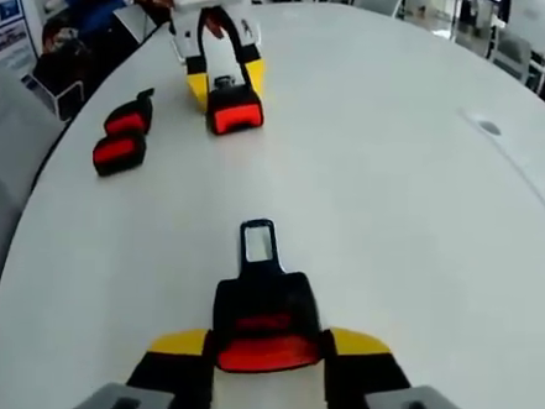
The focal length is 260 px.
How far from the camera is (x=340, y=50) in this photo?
0.45 m

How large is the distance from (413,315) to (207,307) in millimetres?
120

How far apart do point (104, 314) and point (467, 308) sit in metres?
0.23

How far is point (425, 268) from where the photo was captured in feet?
0.47

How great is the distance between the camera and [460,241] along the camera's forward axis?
0.15 m

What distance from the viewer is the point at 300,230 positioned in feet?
0.55

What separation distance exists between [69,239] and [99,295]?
0.07m

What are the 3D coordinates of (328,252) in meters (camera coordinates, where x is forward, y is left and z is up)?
(0.157, -0.034, -0.029)

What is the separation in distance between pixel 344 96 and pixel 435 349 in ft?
0.93

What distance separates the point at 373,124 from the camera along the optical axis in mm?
252

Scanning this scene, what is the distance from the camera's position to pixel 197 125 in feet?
0.87

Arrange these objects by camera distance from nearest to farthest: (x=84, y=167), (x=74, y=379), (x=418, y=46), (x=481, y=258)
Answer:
(x=74, y=379) < (x=481, y=258) < (x=84, y=167) < (x=418, y=46)

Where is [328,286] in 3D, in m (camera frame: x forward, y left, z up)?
(0.142, -0.032, -0.046)

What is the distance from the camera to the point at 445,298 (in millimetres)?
128

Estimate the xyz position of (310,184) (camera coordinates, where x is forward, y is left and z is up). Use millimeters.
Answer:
(196, -29, 15)

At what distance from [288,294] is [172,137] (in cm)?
21.0

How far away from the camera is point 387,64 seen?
0.39m

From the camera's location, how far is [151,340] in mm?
122

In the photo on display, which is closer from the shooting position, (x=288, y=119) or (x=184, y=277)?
(x=184, y=277)

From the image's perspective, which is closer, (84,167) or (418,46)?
(84,167)

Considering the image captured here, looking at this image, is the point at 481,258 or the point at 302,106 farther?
the point at 302,106

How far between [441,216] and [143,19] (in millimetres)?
1359

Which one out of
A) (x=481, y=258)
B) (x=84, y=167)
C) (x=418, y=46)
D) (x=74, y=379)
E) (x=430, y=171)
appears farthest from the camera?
(x=418, y=46)
